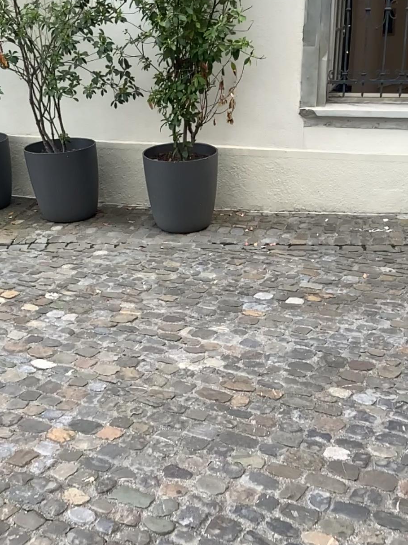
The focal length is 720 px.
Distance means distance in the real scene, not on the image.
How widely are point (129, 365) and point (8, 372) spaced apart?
1.77ft

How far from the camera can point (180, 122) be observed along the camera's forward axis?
5.01m

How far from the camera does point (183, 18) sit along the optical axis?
4664 millimetres

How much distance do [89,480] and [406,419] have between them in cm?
120

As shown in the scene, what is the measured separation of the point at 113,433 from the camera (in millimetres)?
2682

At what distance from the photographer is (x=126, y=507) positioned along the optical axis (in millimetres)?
2270

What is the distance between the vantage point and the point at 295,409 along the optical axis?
279cm

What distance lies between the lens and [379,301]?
12.5ft

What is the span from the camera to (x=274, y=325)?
3.56 metres

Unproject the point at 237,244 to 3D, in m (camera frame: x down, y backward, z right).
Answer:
(-0.19, -4.86, 0.23)

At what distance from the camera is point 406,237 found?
16.2ft

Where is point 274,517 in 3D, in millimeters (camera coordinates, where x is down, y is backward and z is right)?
(761, -2183, 221)

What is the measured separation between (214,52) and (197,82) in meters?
0.29

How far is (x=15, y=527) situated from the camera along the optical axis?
7.22 feet

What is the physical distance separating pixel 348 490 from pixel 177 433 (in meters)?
0.69

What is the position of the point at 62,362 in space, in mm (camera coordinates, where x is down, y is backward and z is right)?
(410, -3261, -645)
